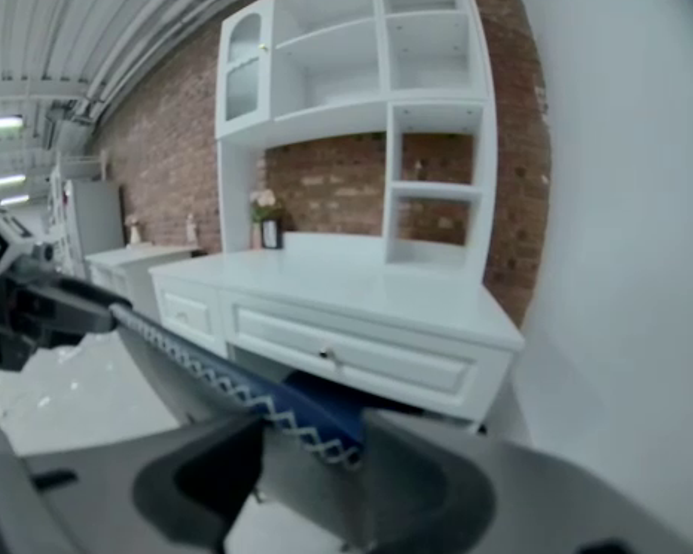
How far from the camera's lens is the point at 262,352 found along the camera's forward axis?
0.46 metres

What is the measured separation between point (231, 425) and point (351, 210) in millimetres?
1005

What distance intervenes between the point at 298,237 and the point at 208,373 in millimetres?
978

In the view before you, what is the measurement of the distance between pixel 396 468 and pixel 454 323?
0.992 feet

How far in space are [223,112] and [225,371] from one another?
42.43 inches

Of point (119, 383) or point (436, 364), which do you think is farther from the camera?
point (119, 383)

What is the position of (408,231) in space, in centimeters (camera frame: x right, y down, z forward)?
(26.1, -19.2, 94.0)

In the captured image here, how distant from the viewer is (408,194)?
75.5cm

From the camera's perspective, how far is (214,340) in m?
0.54

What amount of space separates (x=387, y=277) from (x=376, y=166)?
23.15 inches

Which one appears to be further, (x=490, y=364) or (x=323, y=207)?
(x=323, y=207)

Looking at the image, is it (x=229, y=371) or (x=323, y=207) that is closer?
(x=229, y=371)

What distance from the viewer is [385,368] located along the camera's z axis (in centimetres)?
36.3

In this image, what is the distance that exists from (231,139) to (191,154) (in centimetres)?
75.6

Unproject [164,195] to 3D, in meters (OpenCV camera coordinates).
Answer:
(-1.456, -0.724, 1.424)

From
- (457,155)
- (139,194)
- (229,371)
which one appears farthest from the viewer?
(139,194)

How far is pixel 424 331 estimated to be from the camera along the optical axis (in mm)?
329

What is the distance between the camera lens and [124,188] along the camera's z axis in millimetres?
1639

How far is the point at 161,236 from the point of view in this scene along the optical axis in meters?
1.54

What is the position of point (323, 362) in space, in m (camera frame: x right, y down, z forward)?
(-0.042, 0.168, 0.411)

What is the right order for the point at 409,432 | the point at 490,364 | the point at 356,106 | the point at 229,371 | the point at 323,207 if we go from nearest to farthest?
the point at 409,432 < the point at 229,371 < the point at 490,364 < the point at 356,106 < the point at 323,207

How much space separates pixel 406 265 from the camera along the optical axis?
72.5 cm

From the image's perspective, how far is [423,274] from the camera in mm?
637
